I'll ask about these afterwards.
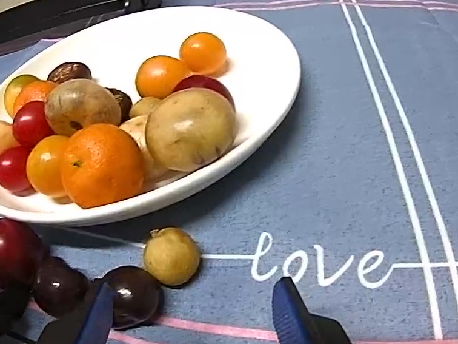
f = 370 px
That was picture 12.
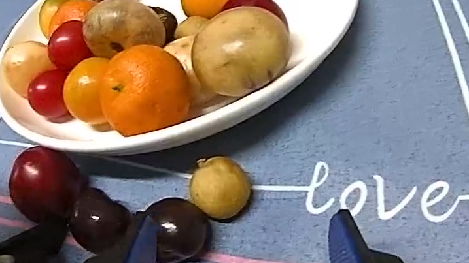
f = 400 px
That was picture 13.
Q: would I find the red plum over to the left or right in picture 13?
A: left
